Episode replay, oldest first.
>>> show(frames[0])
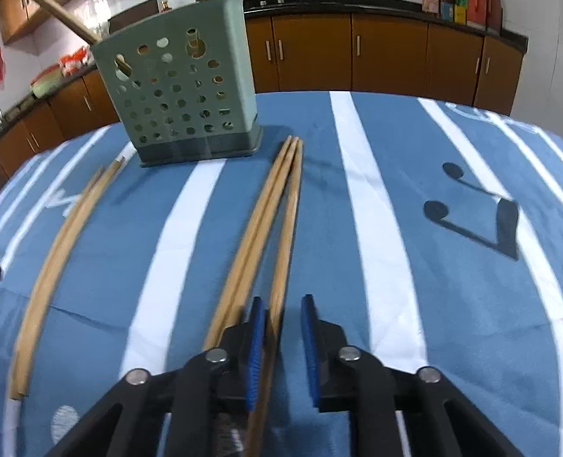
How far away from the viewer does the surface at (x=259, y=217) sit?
approx. 16.7 centimeters
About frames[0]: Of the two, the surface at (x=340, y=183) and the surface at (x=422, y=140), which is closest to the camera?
the surface at (x=340, y=183)
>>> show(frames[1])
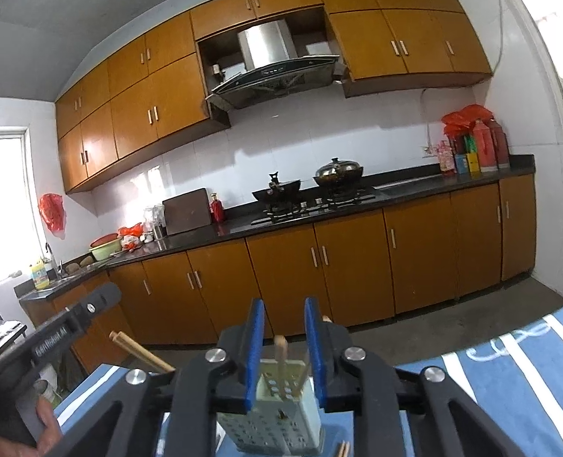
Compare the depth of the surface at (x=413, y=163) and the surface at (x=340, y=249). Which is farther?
the surface at (x=413, y=163)
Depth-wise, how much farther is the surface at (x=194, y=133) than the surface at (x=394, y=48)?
approx. 47.1 centimeters
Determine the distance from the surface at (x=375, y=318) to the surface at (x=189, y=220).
approx. 151.4 centimeters
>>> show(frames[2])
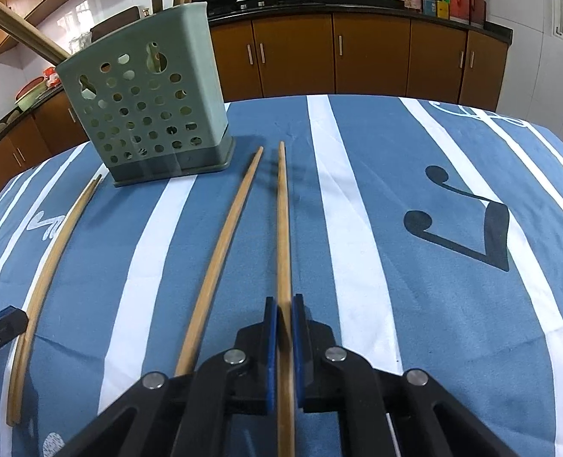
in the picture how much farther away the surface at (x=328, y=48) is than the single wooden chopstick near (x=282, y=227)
approx. 89.0 centimeters
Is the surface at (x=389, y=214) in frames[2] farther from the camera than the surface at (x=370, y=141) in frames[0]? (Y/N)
N
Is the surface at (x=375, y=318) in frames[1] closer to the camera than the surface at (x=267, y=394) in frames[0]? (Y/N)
N
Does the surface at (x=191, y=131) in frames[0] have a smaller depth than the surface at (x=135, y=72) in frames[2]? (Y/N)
N
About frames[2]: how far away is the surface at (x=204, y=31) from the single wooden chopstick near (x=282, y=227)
approx. 16.3 centimeters
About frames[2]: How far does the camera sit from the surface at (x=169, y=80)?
approx. 15.6 centimeters
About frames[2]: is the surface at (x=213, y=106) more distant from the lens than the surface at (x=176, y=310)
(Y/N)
Y
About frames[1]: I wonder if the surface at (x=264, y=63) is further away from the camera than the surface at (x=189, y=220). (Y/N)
N
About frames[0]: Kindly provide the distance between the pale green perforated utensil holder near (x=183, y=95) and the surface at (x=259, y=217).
approx. 12.5 centimeters
